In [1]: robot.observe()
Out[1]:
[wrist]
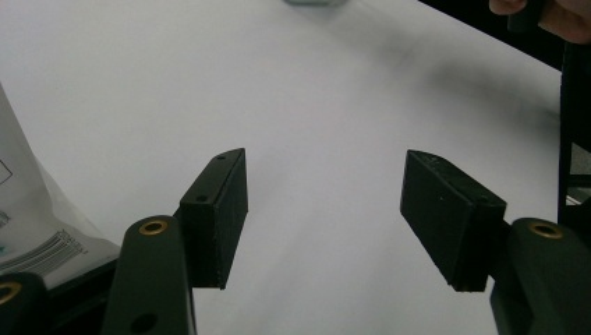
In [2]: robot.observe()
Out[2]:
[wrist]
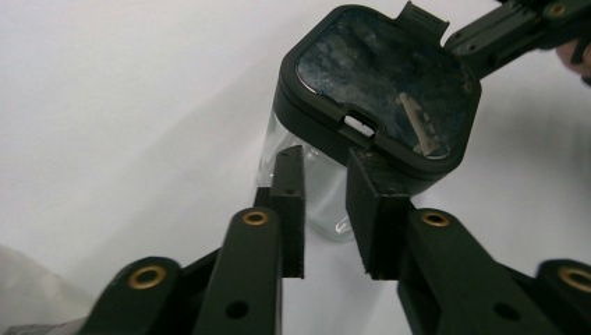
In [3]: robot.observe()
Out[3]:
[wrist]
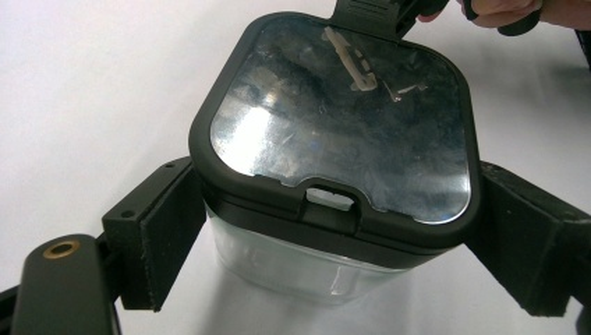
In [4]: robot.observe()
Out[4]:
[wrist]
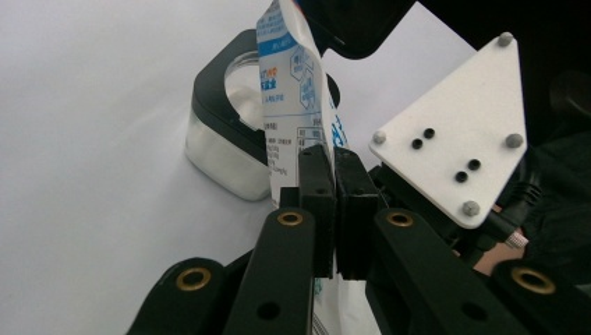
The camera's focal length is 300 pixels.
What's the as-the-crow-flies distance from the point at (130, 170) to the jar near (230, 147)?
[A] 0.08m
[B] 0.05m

A

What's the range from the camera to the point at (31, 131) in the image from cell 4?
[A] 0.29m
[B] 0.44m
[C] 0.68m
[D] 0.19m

D

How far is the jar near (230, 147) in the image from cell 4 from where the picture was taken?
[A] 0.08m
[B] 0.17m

B

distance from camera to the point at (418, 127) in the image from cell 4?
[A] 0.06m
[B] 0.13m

B

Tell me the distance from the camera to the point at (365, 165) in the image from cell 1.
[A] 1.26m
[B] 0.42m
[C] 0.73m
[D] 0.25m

D

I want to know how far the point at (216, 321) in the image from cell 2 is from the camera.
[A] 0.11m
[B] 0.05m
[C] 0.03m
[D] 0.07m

B

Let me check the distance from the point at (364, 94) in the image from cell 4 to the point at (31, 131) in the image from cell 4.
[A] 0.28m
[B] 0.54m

A

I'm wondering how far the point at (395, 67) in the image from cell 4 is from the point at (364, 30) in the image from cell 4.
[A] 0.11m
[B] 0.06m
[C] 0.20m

C

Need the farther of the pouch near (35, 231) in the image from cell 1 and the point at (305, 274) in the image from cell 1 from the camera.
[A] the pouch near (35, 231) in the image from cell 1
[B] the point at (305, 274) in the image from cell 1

B

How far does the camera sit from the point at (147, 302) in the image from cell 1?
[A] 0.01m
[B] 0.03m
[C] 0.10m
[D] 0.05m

D

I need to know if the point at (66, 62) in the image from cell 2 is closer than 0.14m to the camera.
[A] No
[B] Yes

A

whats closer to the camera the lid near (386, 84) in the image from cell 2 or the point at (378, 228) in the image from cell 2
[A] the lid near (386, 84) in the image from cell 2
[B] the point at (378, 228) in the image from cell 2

B

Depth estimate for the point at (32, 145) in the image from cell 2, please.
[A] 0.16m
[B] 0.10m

A

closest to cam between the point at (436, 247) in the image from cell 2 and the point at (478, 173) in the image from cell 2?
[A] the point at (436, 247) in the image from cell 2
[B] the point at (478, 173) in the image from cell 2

A

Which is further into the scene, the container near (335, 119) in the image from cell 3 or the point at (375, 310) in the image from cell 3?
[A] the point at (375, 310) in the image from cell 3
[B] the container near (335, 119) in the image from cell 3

A

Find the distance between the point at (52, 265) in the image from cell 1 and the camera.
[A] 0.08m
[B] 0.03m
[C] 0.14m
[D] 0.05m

C

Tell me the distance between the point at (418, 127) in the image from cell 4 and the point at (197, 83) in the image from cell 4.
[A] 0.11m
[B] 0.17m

A

